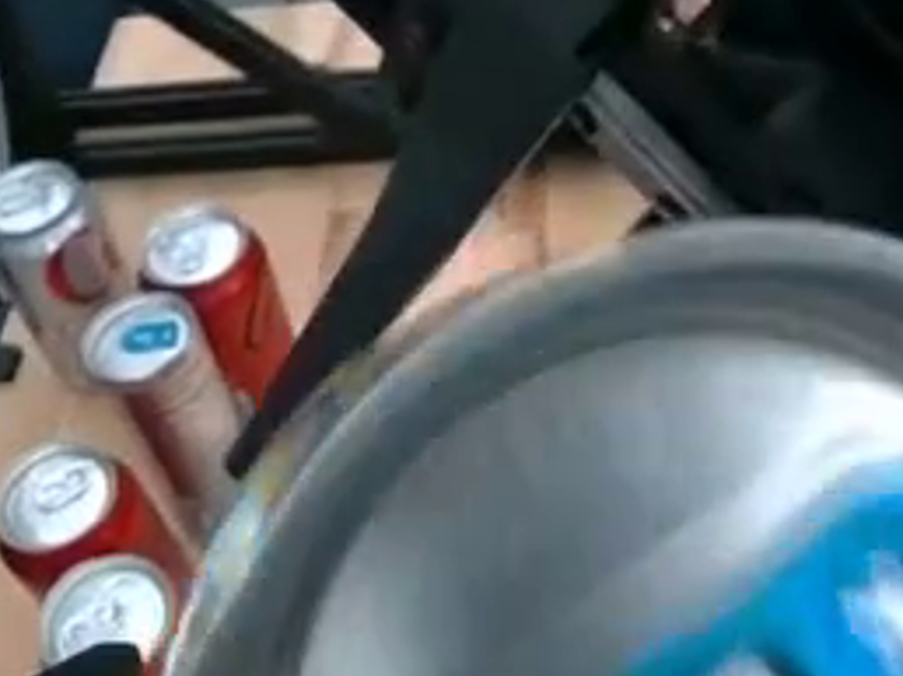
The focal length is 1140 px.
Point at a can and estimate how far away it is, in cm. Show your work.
Position in the image: (145, 355)
Endpoints: (141, 429), (217, 373)
Size in the image = √((217 − 141)² + (429 − 373)²) = 94 px
True size ≈ 4.2 cm
Distance from the camera = focal length × true size ÷ size in the image = 1140 × 4.2 ÷ 94 = 50.9 cm
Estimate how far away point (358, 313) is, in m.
0.163
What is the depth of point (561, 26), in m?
0.155
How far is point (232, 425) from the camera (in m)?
0.541
